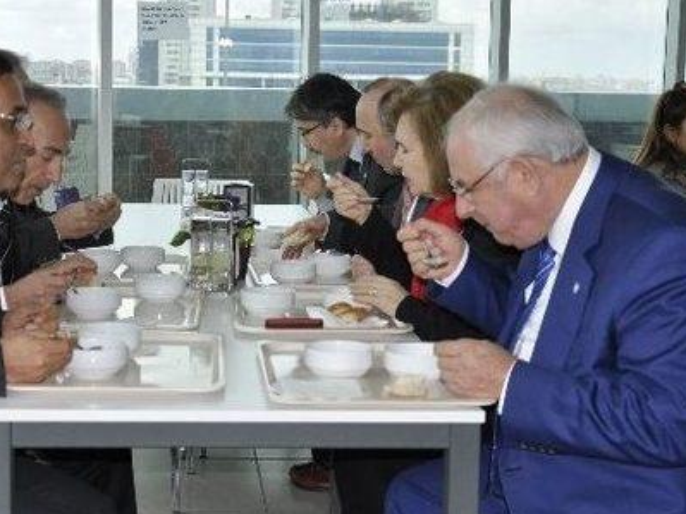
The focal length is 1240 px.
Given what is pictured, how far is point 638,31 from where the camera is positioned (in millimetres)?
7111

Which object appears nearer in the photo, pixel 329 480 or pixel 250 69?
pixel 329 480

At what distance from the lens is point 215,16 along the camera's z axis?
6.69 metres

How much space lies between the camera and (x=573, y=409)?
1863mm

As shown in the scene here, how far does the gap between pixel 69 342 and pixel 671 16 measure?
19.1ft

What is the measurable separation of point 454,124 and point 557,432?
0.54 m

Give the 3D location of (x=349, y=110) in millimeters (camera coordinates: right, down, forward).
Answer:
(25, -533, 4497)

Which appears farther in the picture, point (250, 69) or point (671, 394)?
point (250, 69)

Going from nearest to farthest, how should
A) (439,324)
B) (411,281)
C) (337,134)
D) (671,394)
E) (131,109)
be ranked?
(671,394) < (439,324) < (411,281) < (337,134) < (131,109)

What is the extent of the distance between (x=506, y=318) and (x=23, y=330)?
0.88 meters

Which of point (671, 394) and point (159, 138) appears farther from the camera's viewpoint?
point (159, 138)

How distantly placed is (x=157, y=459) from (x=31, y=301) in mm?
1495

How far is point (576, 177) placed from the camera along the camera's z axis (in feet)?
6.54

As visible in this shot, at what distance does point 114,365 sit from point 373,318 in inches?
29.0

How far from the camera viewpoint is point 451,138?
2080 millimetres

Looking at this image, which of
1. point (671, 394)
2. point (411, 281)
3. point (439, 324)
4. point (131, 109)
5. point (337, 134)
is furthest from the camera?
point (131, 109)

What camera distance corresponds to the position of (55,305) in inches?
107

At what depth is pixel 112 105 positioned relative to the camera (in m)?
6.56

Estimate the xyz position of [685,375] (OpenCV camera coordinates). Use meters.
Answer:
(0.49, 0.17, 1.81)

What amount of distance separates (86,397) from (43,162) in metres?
1.52

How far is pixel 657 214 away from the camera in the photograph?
74.5 inches

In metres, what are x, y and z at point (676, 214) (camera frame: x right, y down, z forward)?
(0.51, -0.07, 1.90)

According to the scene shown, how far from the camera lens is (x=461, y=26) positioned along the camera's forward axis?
6903 millimetres
